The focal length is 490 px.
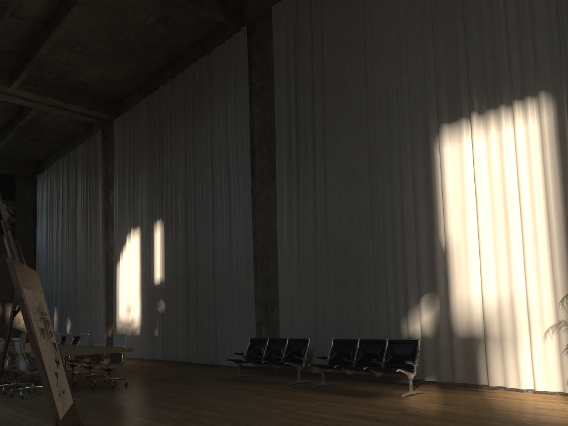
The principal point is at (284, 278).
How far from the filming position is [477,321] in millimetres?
7772

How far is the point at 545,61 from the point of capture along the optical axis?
7.18m

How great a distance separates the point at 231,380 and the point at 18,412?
401cm

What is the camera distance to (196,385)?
9.37m

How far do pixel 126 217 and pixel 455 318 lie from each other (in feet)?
41.1

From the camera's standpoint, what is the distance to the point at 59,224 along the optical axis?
21664 millimetres

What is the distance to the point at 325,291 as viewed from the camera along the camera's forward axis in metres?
10.1

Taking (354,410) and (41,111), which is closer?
(354,410)

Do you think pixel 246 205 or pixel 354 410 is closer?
pixel 354 410

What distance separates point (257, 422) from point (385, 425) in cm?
149

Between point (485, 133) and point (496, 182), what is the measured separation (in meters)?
0.85

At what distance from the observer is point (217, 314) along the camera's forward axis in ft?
42.2

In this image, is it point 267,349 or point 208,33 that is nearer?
point 267,349

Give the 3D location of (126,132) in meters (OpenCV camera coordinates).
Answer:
(-5.53, -5.15, 17.13)

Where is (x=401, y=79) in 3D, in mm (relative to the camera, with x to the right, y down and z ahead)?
(2158, -3677, 8968)

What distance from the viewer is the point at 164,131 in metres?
15.2

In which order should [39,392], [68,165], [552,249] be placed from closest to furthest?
1. [552,249]
2. [39,392]
3. [68,165]

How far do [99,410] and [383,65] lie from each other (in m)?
7.83

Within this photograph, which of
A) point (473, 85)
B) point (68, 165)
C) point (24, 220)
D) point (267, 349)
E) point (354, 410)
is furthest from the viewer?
point (24, 220)

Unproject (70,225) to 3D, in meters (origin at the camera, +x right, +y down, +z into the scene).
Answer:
(-9.06, -2.26, 20.66)

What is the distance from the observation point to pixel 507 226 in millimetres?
7480

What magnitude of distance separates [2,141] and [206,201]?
12.0m

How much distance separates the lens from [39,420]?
6.33m
